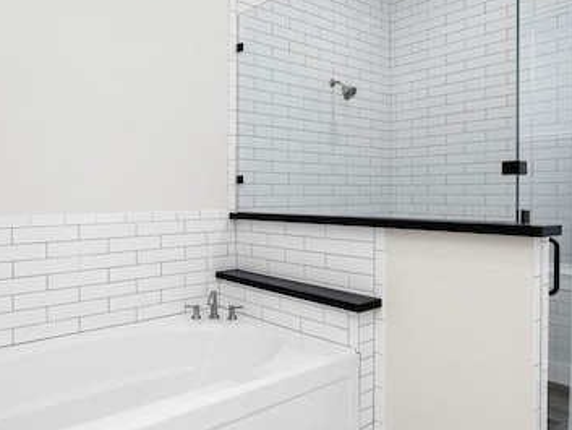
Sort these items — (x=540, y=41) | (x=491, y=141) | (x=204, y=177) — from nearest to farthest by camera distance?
(x=540, y=41)
(x=491, y=141)
(x=204, y=177)

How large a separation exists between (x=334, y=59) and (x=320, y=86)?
24 centimetres

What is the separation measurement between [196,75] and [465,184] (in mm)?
1530

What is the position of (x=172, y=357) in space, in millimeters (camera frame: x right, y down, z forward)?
(-567, 704, 2447)

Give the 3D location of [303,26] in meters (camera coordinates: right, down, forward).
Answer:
(0.11, -1.17, 3.01)

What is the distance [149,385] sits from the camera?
2354 millimetres

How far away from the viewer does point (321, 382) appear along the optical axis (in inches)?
76.3

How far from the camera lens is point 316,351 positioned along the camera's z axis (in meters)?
2.10

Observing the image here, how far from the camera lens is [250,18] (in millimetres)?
2891

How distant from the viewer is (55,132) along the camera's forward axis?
2177mm

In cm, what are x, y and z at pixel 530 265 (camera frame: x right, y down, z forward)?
(80, 16, 166)

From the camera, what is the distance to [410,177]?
294 cm

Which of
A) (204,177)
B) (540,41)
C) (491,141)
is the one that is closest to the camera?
(540,41)

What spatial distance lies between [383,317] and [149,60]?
1.70 meters

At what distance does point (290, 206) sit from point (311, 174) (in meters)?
0.25

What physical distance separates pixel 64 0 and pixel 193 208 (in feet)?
3.96

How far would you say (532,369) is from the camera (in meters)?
1.68

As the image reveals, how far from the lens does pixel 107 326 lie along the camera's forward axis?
242 centimetres

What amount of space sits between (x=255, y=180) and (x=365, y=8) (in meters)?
1.40

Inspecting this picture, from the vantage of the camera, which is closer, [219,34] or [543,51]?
[543,51]

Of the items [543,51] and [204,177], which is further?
[204,177]

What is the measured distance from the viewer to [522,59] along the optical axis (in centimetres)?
189

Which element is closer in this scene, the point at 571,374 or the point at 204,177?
the point at 571,374
